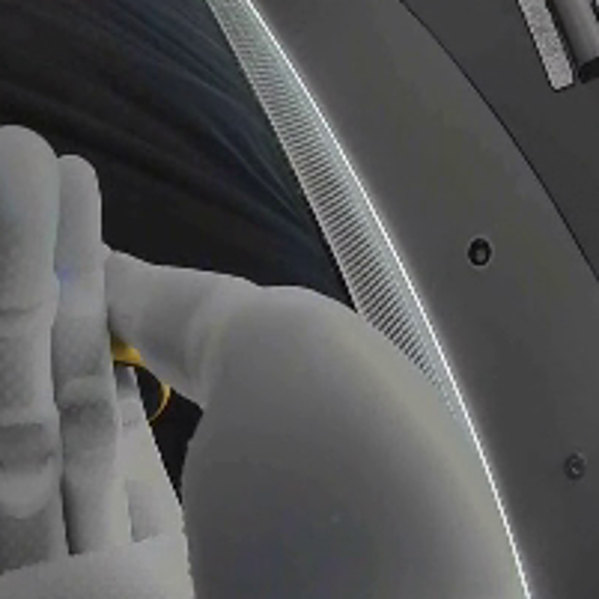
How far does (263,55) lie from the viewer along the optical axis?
189.4cm

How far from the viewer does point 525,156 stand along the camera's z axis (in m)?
1.30

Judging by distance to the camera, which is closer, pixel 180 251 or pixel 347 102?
pixel 180 251

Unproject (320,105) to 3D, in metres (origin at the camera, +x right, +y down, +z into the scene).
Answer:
(0.113, -0.691, 1.754)

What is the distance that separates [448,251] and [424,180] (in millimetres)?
235

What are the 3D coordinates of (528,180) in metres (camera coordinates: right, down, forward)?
(0.802, -0.331, 1.296)

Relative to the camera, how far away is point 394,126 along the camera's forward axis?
5.152ft

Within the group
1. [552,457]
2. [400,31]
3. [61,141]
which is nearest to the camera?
[61,141]

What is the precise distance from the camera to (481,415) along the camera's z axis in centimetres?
131.8

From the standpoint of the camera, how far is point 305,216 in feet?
5.33

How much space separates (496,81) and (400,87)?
378 mm

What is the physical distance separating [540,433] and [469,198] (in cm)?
67.9

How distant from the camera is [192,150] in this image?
1136mm

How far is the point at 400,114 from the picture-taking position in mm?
1558

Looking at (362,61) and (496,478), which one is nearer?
(496,478)

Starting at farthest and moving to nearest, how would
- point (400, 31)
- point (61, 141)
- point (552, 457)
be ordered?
1. point (400, 31)
2. point (552, 457)
3. point (61, 141)

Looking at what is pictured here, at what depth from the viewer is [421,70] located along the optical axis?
1.52 metres

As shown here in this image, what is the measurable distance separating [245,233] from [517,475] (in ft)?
3.58

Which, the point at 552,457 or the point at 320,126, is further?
the point at 320,126

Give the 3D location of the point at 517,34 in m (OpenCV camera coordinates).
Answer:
(0.837, -0.776, 1.314)

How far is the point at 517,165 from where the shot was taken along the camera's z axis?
1318 mm

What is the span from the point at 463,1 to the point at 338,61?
22.73 inches

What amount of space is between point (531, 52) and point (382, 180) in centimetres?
69.6
